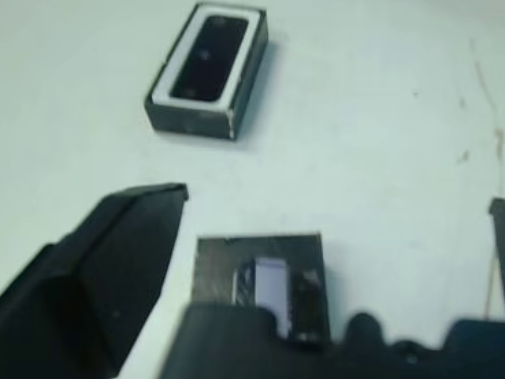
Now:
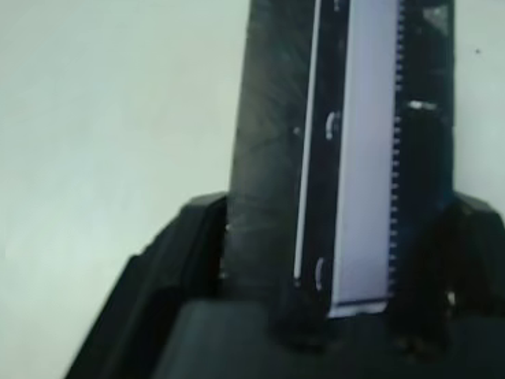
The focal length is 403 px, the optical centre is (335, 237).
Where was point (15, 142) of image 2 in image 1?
[91, 84]
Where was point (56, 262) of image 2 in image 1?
[103, 125]
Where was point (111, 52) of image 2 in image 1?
[141, 50]
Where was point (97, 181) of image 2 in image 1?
[126, 98]
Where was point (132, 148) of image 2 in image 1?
[144, 87]
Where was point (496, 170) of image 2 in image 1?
[321, 87]
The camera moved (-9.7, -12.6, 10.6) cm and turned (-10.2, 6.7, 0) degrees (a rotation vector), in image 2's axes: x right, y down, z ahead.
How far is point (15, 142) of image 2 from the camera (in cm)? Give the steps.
Match in image 1: (91, 84)
Lens distortion: small
Without the rotation = (91, 84) rotated by (10.2, -6.7, 0) degrees = (-7, -24)
Parallax in y = -24 - 142 = -166 px
Pixels from centre = -24 - 237 = -261 px
Depth = (focal length × move down - pixels from centre × move ahead) / parallax = (403 × (-12.6) - (-261) × 10.6) / (-166) = (-5077.8 - (-2766.6)) / (-166) = -2311.2 / (-166) = 13.9 cm
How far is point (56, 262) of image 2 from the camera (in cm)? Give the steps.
Match in image 1: (103, 125)
Lens distortion: small
Without the rotation = (103, 125) rotated by (10.2, -6.7, 0) degrees = (15, 29)
Parallax in y = 29 - 262 = -233 px
Pixels from centre = 29 - 237 = -208 px
Depth = (focal length × move down - pixels from centre × move ahead) / parallax = (403 × (-12.6) - (-208) × 10.6) / (-233) = (-5077.8 - (-2204.8)) / (-233) = -2873 / (-233) = 12.3 cm
